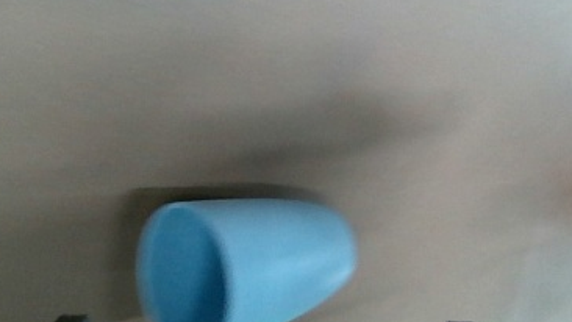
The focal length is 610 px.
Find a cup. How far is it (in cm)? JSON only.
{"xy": [230, 269], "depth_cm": 27.2}
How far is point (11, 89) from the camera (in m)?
0.26
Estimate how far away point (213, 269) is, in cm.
33.1
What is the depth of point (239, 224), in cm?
29.0
